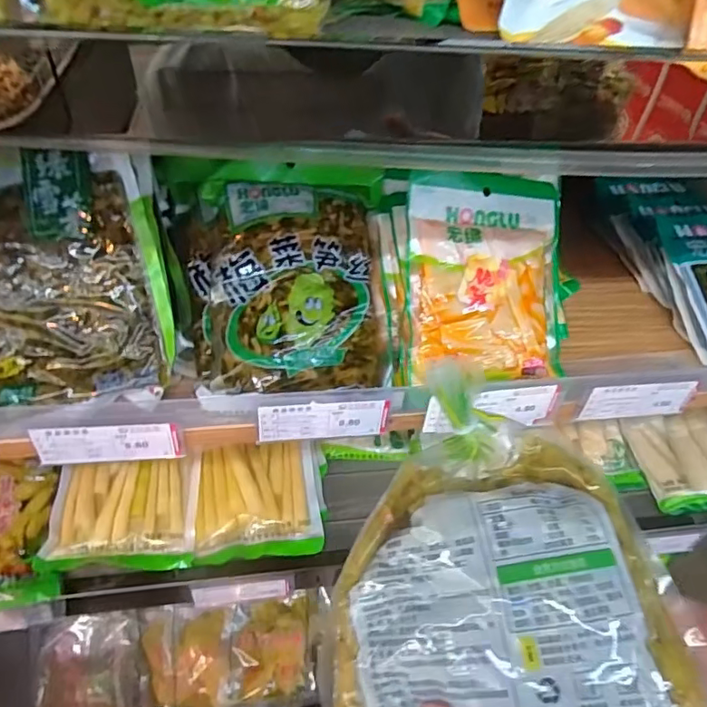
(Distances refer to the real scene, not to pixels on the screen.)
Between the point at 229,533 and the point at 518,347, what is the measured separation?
34.7cm

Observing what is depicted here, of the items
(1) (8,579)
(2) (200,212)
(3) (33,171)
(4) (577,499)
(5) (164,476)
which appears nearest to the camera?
(4) (577,499)

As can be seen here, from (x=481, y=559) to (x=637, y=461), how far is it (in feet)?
1.86

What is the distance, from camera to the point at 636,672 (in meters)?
0.18

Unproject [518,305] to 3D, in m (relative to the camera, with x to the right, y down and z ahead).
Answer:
(0.129, -0.038, 0.425)

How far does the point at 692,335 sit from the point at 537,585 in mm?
396

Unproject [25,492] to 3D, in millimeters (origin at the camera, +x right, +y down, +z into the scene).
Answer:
(-330, 140, 547)

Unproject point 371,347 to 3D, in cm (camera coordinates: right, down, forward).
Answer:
(1.4, -0.5, 41.7)

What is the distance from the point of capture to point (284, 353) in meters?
0.40

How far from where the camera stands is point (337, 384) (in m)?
0.40

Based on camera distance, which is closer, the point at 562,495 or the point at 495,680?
the point at 495,680

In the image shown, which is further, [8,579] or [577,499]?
[8,579]

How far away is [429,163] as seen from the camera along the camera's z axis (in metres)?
0.36

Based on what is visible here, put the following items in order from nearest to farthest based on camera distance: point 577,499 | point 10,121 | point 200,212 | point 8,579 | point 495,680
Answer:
point 495,680
point 577,499
point 200,212
point 8,579
point 10,121

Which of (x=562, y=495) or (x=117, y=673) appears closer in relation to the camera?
(x=562, y=495)

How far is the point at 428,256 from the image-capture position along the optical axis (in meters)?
0.42

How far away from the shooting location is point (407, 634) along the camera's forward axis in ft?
0.62

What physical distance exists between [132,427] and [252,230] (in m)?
0.17

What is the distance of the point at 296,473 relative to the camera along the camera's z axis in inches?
23.90

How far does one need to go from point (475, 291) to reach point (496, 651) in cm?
28.5

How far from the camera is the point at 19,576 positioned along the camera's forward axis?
19.58 inches

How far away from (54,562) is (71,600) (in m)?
0.04

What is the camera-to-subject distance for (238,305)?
414 mm
